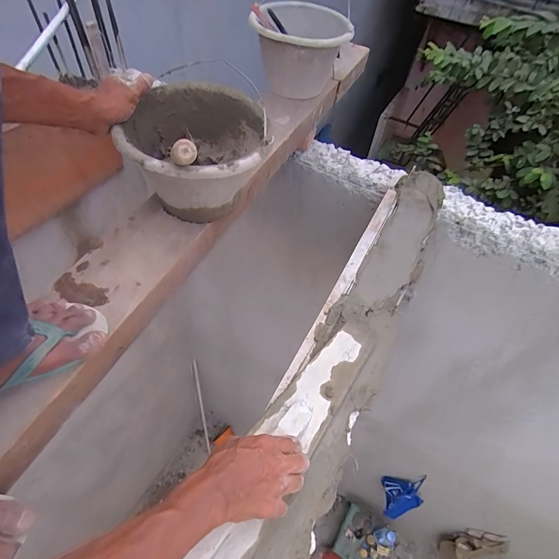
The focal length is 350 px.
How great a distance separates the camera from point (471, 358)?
4.081ft

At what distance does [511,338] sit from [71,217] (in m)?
1.514

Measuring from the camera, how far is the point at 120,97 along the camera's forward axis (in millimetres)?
556

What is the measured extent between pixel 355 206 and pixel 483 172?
74.44 inches

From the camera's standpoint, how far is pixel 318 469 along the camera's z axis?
0.515 m

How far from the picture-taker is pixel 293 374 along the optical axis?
59.5cm

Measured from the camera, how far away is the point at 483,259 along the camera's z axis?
2.958 ft

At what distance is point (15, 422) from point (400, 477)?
91.12 inches

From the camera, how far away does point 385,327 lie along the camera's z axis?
66.3cm

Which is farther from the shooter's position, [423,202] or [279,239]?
[279,239]

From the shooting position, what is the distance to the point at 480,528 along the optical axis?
83.22 inches

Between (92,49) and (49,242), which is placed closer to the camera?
(92,49)

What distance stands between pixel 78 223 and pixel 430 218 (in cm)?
117.0

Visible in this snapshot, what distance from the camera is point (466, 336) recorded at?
46.11 inches

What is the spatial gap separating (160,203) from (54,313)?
274 millimetres

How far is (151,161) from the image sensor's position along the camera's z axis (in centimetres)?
51.7

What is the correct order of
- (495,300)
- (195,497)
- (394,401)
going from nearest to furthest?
(195,497) < (495,300) < (394,401)

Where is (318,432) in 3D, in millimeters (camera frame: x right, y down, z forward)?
(59, 234, 538)

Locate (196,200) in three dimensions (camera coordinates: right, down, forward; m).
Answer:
(-0.142, -0.136, 0.600)

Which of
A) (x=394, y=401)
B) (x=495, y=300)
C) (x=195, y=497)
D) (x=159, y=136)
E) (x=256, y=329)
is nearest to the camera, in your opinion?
(x=195, y=497)

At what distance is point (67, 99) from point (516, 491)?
2.219m

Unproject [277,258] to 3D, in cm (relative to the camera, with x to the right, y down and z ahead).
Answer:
(-0.9, -8.6, 146.9)

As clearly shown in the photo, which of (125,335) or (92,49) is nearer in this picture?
(125,335)
